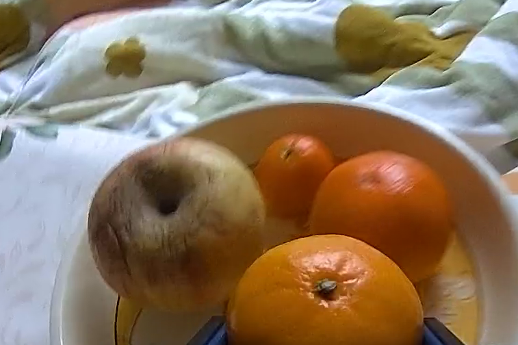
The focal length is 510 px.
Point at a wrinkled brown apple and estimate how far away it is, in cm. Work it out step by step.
Position in the image: (175, 225)
Edges: (176, 139), (176, 310)
Size in pixels = 310 − 139 = 171 px
True size ≈ 6.4 cm
Depth = focal length × true size ÷ size in pixels = 510 × 6.4 ÷ 171 = 19.1 cm
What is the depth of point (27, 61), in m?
0.762
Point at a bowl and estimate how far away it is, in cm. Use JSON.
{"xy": [483, 287], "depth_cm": 19.8}
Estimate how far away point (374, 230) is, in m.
0.186
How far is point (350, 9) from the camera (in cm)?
60.8
